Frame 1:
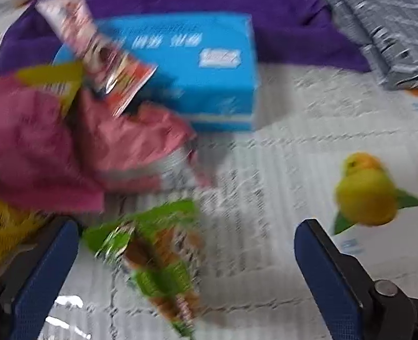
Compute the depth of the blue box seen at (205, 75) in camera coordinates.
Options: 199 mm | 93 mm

199 mm

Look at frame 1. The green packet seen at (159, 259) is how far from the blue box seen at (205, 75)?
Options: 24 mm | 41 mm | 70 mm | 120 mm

120 mm

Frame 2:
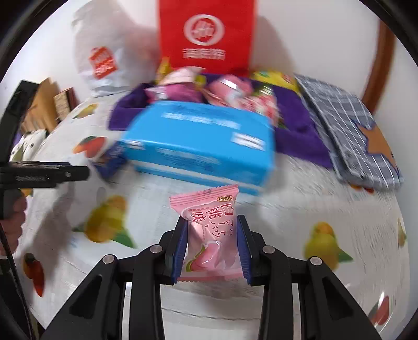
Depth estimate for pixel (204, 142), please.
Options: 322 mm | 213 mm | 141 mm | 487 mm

141 mm

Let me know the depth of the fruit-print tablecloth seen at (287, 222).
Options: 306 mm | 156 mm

156 mm

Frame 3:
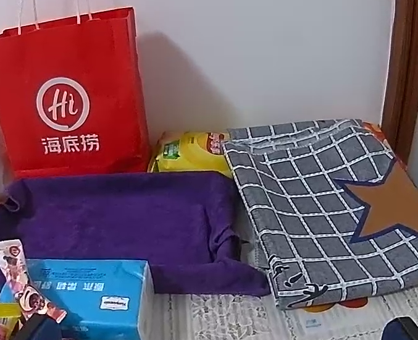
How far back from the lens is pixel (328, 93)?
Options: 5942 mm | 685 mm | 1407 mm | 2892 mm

685 mm

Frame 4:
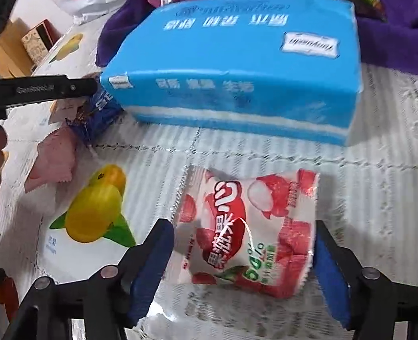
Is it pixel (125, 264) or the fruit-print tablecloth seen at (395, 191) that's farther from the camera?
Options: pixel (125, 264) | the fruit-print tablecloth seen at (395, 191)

the fruit-print tablecloth seen at (395, 191)

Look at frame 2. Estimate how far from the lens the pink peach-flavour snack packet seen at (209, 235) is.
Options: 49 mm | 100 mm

100 mm

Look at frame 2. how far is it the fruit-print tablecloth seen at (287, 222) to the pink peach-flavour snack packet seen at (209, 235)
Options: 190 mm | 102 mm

102 mm

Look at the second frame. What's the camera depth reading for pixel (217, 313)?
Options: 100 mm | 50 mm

100 mm

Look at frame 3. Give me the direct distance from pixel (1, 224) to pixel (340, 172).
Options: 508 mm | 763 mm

508 mm

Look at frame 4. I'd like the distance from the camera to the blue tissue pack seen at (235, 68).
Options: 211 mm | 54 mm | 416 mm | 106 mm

106 mm

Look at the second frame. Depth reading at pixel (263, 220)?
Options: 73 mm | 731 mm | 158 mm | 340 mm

158 mm

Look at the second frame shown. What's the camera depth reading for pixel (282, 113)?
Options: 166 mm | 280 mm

280 mm

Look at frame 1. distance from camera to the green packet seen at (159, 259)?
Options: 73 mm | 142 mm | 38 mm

142 mm

